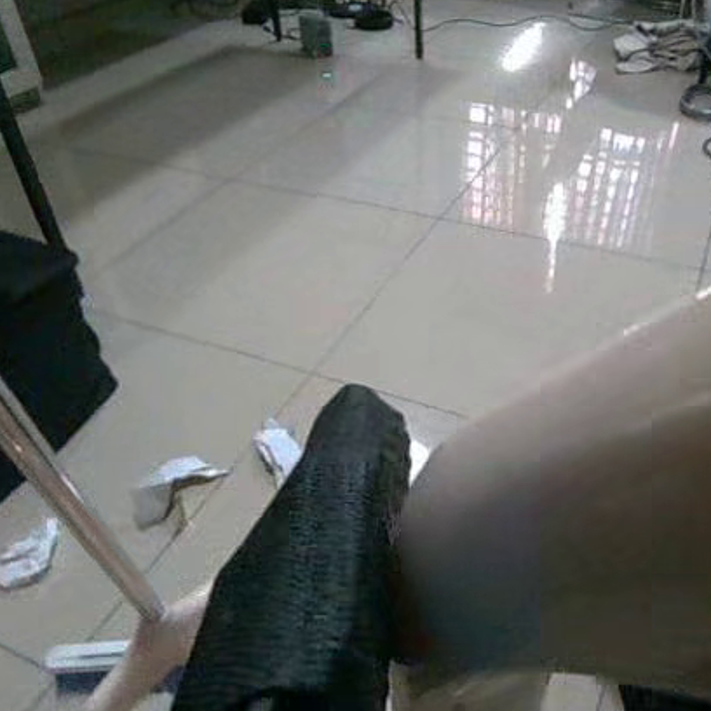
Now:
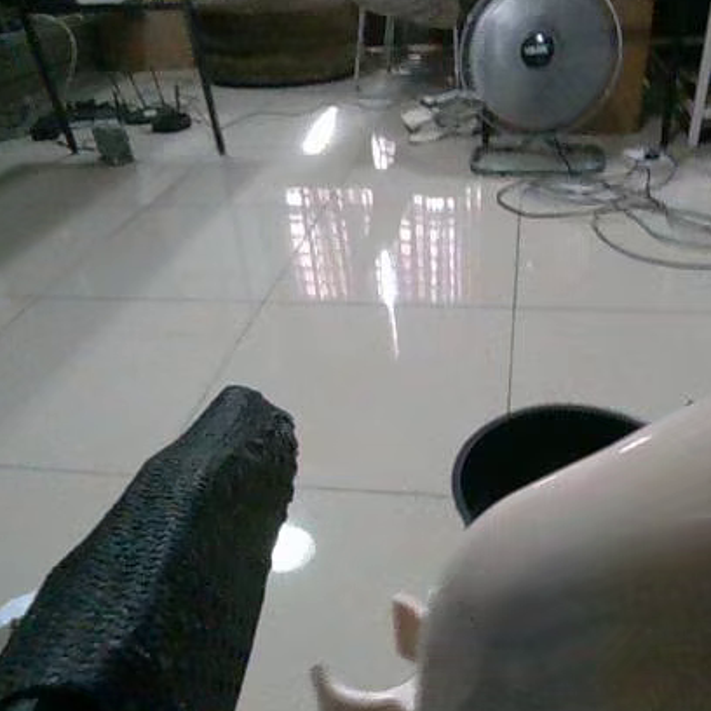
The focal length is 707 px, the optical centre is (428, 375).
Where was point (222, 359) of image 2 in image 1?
[389, 270]
